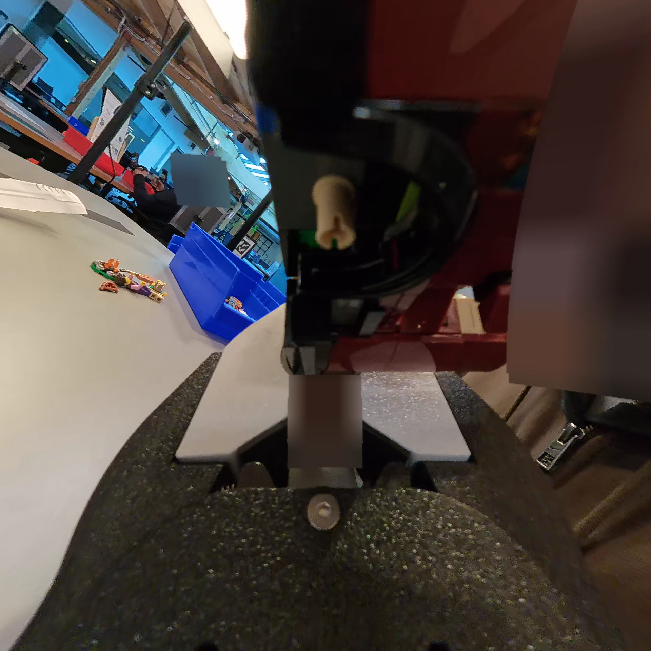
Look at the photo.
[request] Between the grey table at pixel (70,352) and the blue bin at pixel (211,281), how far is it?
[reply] 25.4cm
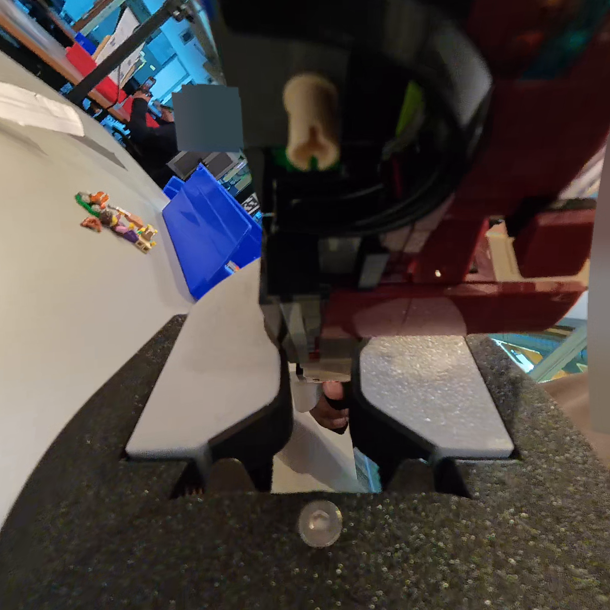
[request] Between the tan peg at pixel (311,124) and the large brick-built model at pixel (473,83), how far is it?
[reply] 2.2cm
